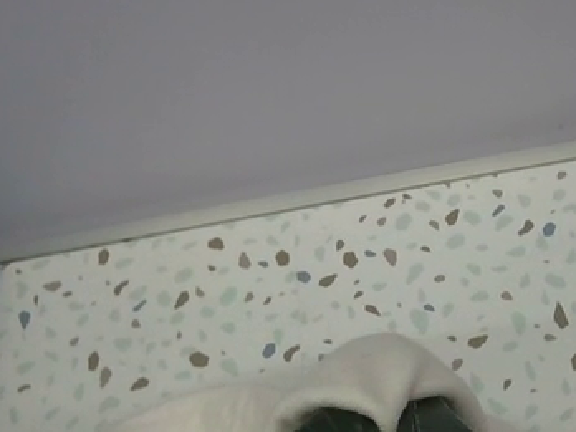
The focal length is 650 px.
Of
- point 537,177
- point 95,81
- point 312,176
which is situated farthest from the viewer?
point 312,176

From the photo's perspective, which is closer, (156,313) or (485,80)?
(485,80)

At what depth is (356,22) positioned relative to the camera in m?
0.535

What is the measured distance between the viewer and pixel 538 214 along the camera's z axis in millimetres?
618

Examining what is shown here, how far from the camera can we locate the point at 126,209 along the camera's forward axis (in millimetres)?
751

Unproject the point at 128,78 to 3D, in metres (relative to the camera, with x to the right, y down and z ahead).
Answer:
(-0.131, -0.113, 0.587)

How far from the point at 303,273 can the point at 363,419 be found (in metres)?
0.562

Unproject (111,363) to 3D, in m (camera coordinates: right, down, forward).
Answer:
(-0.173, 0.147, 0.669)

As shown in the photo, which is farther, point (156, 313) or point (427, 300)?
point (156, 313)

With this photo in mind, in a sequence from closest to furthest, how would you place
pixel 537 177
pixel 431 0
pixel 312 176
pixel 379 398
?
pixel 379 398, pixel 431 0, pixel 537 177, pixel 312 176

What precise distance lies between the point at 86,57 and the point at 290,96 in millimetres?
168

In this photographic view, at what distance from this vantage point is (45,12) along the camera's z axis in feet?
1.739

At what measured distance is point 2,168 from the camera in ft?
2.254

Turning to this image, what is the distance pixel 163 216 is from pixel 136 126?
135mm

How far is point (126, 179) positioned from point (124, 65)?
0.161 m

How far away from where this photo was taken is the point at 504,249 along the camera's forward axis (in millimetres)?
610

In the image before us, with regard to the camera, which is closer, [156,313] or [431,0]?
[431,0]

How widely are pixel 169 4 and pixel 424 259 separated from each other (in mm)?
314

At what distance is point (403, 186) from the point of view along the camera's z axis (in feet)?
2.229

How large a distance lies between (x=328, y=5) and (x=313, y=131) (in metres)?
0.149

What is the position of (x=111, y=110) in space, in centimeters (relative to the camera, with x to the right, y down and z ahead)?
(-15.2, -9.1, 61.9)

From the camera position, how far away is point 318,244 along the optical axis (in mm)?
672

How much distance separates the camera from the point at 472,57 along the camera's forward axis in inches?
22.26
